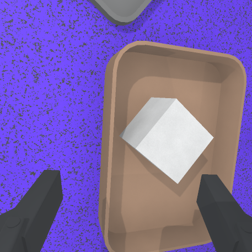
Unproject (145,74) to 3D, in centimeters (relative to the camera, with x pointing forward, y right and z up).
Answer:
(22.7, 2.1, 5.6)

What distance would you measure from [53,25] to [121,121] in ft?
0.369

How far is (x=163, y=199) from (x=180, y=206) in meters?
0.027

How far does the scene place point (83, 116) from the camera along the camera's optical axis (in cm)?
21.8

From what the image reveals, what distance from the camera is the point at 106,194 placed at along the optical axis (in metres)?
0.197

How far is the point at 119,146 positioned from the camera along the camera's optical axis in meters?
0.231

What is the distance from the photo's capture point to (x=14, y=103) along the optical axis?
0.199 metres

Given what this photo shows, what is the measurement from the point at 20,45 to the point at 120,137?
0.422ft

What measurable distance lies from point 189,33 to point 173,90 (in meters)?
0.068

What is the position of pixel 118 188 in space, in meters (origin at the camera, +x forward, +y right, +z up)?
(0.238, -0.008, -0.071)

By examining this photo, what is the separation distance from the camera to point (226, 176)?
0.244m

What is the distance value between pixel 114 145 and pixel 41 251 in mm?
137

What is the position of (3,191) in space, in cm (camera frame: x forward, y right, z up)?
(20.8, -11.8, -6.4)

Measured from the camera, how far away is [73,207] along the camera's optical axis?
0.229 m

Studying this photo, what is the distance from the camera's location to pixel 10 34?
19.0 cm

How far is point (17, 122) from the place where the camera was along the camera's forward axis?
20.2 centimetres

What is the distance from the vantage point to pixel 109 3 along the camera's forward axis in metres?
0.206
